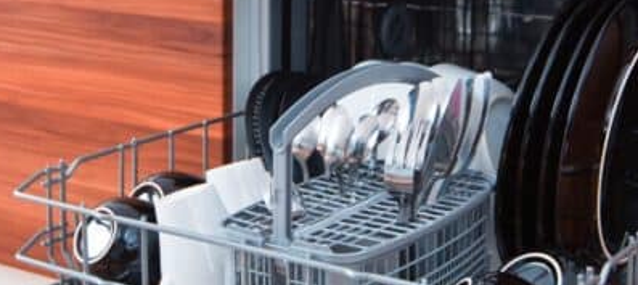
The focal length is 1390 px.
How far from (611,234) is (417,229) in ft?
0.63

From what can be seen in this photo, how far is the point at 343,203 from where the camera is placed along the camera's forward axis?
0.92 m

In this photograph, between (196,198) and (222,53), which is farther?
(222,53)

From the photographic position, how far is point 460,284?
33.5 inches

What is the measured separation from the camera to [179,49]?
1.40m

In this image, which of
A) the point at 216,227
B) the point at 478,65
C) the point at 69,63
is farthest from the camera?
the point at 69,63

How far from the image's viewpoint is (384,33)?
1.31 m

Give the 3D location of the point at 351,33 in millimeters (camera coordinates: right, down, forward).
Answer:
(30, -104, 1320)

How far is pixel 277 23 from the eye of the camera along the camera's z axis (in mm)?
1342

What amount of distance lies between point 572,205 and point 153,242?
0.94 feet

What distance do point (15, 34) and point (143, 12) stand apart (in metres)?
0.20

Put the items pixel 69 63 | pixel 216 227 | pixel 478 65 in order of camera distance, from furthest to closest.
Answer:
pixel 69 63, pixel 478 65, pixel 216 227

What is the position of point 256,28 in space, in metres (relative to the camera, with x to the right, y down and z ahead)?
(-0.06, -0.11, 1.35)

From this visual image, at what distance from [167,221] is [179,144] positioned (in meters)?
0.54

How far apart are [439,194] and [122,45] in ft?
2.05

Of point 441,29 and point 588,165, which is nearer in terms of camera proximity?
point 588,165

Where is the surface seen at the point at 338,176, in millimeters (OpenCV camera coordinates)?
(13, 23, 942)

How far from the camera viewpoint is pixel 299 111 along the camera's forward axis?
81 cm

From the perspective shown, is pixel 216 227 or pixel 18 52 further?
pixel 18 52

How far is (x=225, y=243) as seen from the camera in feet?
2.66

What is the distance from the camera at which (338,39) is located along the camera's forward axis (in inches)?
52.2

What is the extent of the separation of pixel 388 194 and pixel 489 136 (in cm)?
13

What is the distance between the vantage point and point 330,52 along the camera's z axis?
1331 mm
